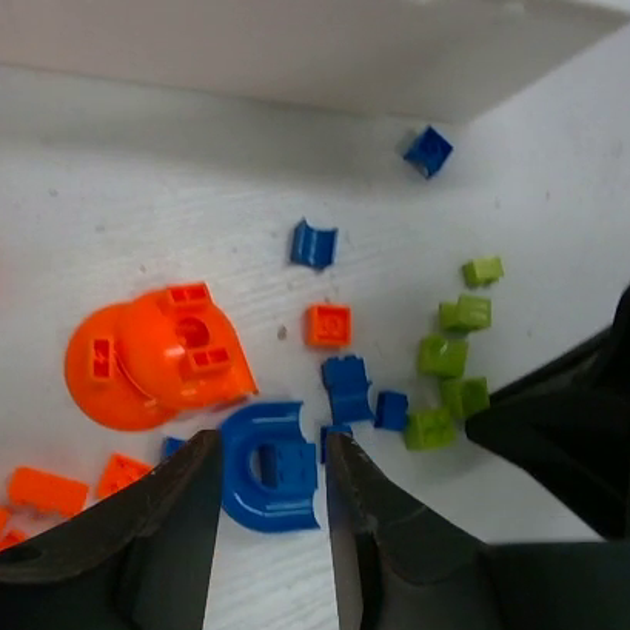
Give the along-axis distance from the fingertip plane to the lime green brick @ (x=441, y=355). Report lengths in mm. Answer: 87
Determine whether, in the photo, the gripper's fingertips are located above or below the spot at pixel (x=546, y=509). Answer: Above.
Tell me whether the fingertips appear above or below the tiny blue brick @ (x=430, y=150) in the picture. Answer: Below.
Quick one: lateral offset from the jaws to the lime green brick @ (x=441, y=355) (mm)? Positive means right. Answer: +64
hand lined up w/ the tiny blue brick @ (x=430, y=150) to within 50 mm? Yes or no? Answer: No.
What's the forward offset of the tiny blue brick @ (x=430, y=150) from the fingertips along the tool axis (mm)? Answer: 166
